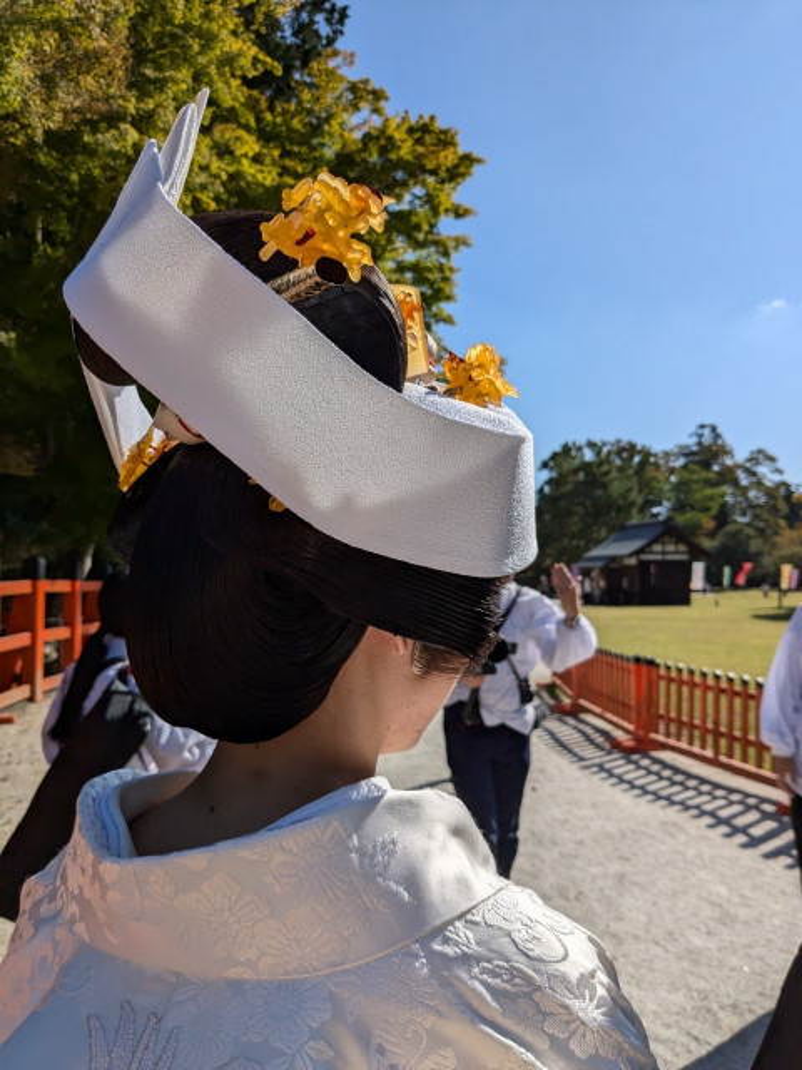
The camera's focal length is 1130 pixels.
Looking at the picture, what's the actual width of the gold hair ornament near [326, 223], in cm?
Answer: 8.3 cm
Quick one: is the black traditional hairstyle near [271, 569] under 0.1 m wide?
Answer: no
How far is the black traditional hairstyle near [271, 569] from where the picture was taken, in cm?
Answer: 70.3 cm
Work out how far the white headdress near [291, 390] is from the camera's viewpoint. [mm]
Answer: 660 mm
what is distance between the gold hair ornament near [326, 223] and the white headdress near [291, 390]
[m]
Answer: 0.118 m
